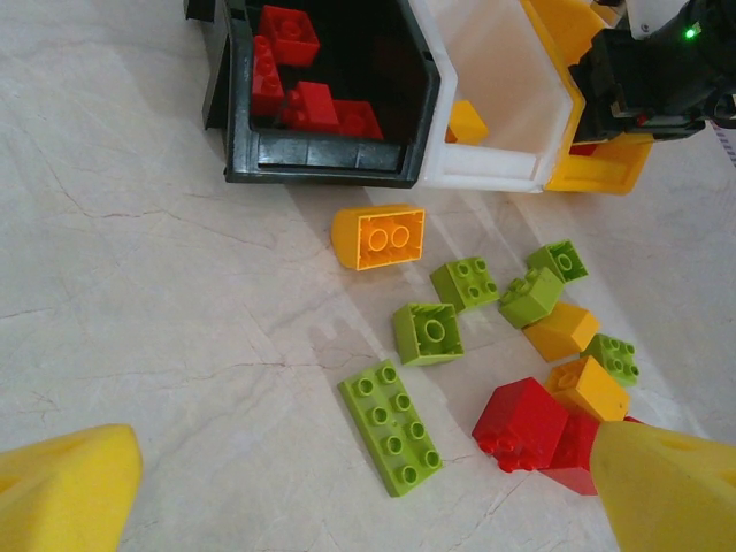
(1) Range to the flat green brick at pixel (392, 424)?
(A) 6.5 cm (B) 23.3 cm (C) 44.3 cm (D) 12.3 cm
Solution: (B)
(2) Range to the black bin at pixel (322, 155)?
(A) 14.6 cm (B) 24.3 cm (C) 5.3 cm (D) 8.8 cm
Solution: (B)
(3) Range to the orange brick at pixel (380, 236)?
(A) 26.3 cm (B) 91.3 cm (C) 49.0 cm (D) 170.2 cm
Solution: (A)
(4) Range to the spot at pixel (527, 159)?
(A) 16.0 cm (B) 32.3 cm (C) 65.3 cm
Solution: (B)
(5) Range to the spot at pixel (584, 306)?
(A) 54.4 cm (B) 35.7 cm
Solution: (B)
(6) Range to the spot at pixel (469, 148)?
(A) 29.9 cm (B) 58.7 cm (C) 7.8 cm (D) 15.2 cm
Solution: (A)
